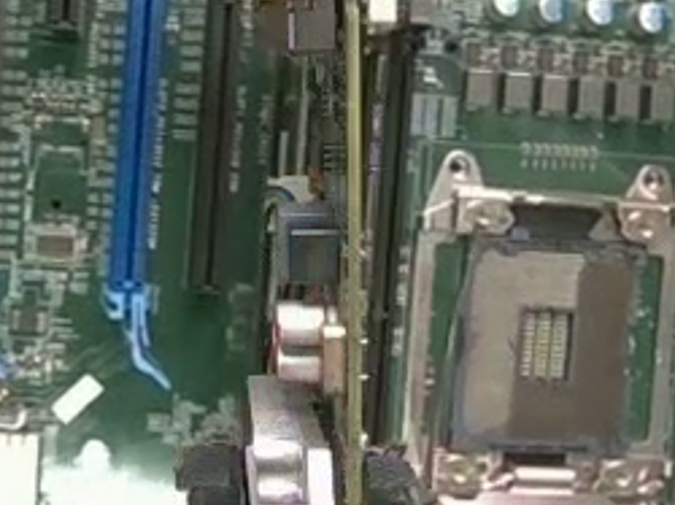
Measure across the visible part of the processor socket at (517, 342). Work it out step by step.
Real size ~ 7.7 cm
Edge pixels: (407, 337), (674, 350)
Apparent size = sqrt((674 - 407)**2 + (350 - 337)**2) = 267 px
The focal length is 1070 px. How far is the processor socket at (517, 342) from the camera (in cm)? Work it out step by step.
Distance = focal length * real size / apparent size = 1070 * 7.7 / 267 = 30.9 cm
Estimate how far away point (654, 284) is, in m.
0.296
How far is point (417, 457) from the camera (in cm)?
28.7
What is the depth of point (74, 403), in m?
0.278
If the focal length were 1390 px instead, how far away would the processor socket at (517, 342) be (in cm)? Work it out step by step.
Distance = focal length * real size / apparent size = 1390 * 7.7 / 267 = 40.1 cm
